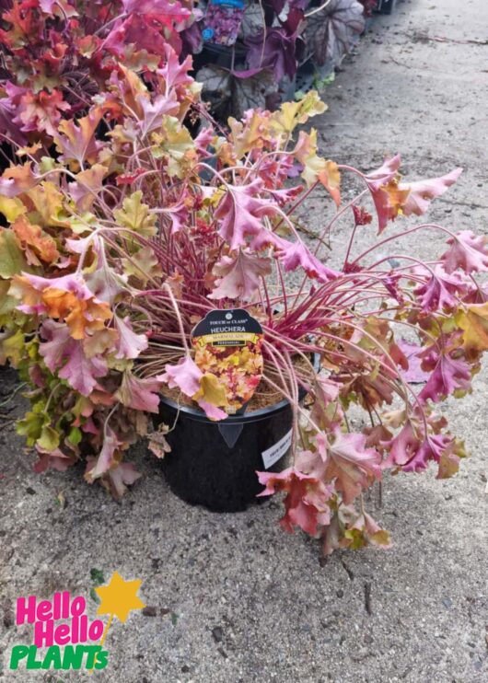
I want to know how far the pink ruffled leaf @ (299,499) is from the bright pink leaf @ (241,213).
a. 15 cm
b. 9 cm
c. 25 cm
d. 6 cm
c
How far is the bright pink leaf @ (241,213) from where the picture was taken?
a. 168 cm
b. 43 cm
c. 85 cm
c
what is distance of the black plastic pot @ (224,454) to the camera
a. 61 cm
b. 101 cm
b
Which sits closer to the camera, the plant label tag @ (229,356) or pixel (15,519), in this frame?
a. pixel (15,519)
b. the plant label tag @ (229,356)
b
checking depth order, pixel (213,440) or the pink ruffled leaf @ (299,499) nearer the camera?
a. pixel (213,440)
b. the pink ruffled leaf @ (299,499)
b
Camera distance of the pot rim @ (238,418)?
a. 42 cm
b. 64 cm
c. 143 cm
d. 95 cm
d
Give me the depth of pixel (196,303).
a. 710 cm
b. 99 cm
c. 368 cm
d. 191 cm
b
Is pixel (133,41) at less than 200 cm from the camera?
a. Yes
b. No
a
